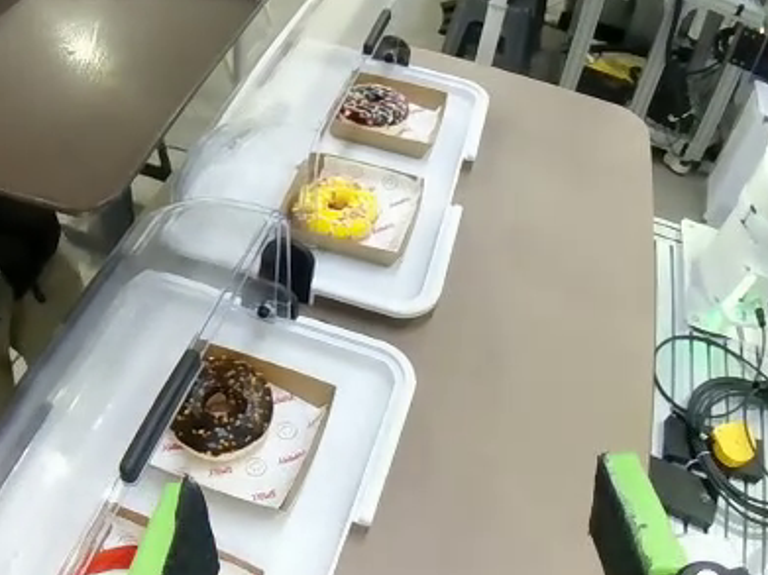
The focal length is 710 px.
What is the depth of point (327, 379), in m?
0.639
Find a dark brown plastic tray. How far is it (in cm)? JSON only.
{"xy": [38, 97], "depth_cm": 50.6}
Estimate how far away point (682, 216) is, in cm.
231.3
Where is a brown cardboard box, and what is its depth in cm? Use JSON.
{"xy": [384, 246], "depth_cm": 76.8}
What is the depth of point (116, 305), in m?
0.663
